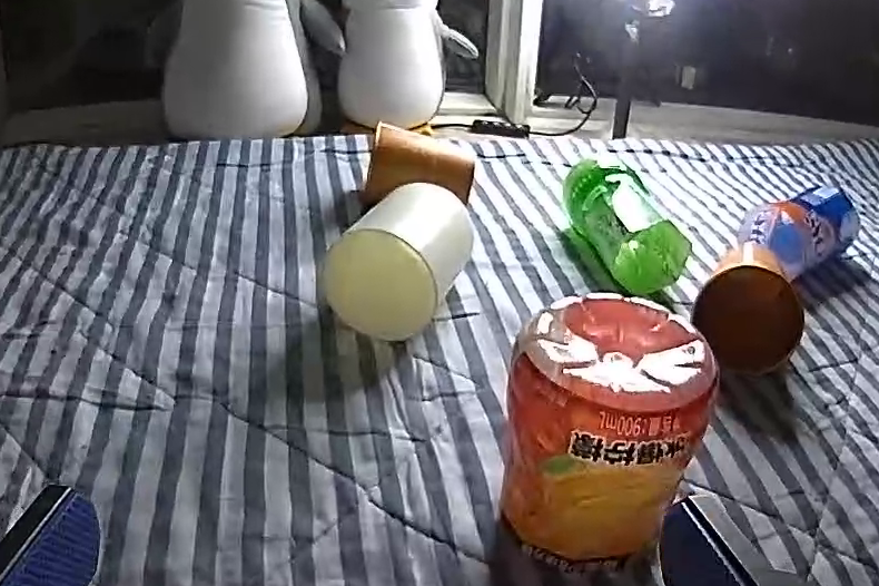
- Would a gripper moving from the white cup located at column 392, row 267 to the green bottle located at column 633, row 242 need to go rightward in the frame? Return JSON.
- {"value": "yes"}
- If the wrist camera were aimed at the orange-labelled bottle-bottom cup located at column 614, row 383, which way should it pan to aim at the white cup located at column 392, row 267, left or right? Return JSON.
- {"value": "left"}
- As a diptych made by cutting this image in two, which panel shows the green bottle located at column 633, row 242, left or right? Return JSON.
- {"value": "right"}
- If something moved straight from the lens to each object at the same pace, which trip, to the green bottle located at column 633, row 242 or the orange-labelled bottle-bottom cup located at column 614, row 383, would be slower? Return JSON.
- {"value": "the green bottle"}
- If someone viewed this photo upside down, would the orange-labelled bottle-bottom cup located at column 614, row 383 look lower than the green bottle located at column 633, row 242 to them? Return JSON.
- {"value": "no"}
